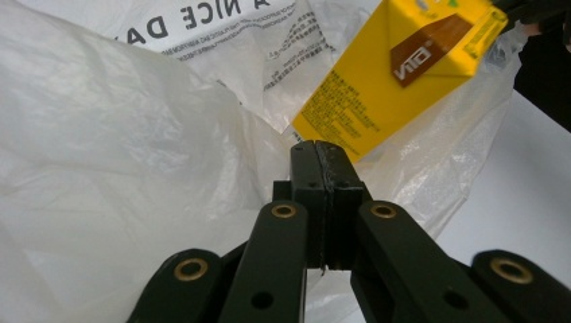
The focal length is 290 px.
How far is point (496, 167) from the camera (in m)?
0.254
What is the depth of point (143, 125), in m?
0.156
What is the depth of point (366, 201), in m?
0.085
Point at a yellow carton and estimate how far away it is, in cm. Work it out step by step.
Position in the image: (411, 57)
Endpoints: (355, 40), (436, 100)
Size in the image = √((436 − 355)² + (100 − 40)²) = 101 px
Real size ≈ 3.8 cm
Depth = focal length × real size ÷ size in the image = 290 × 3.8 ÷ 101 = 10.9 cm
